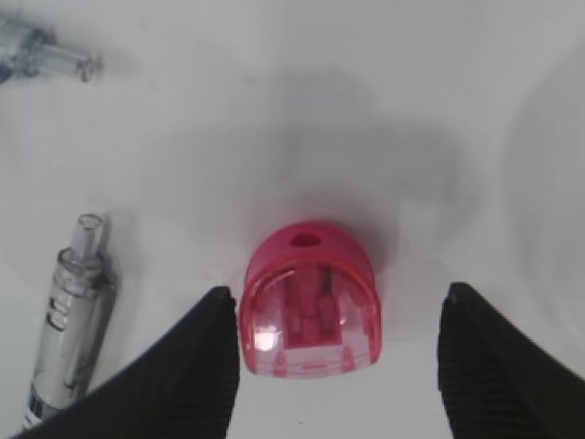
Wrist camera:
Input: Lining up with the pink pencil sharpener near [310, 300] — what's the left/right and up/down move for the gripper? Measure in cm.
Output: 0.7 cm to the left; 0.7 cm down
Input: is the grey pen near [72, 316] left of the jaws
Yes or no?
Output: yes
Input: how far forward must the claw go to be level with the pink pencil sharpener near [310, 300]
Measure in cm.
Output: around 1.0 cm
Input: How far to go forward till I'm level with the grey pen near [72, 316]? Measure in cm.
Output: around 1.5 cm
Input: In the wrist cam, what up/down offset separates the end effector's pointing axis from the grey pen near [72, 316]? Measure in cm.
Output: 1.4 cm down
